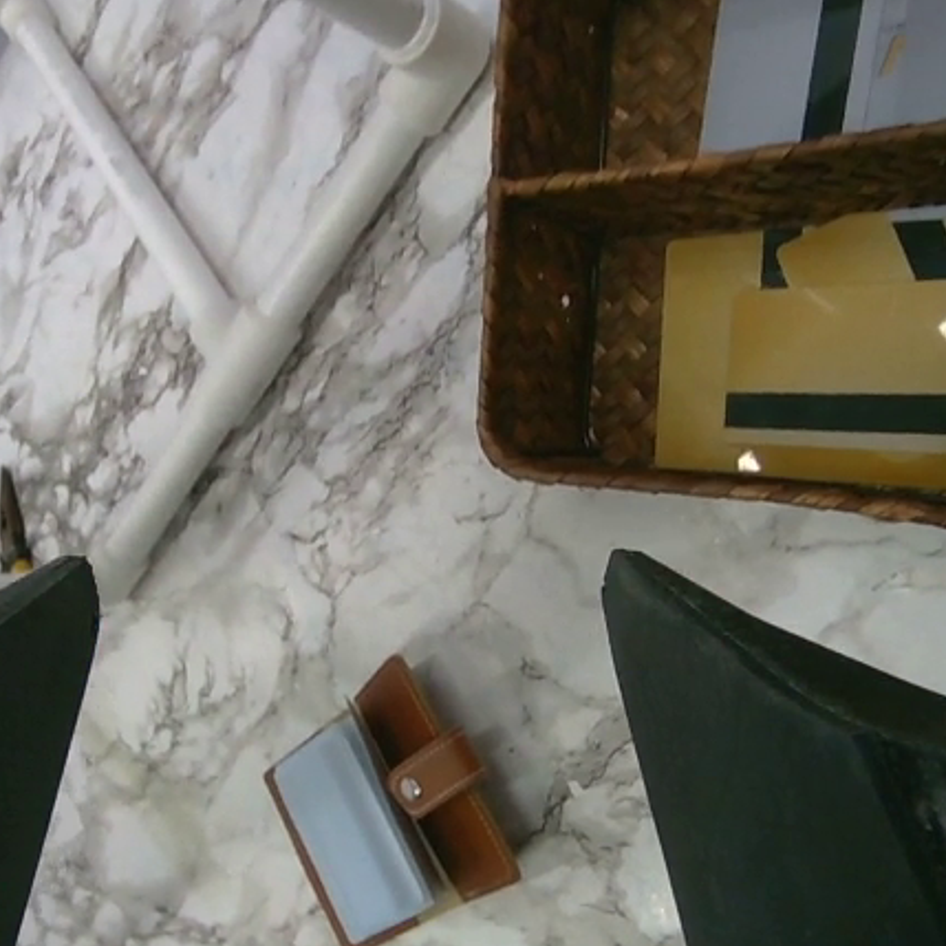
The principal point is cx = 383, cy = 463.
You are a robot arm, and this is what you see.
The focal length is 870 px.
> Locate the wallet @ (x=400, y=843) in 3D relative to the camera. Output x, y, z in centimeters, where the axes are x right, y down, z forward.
[0.8, 17.8, 40.3]
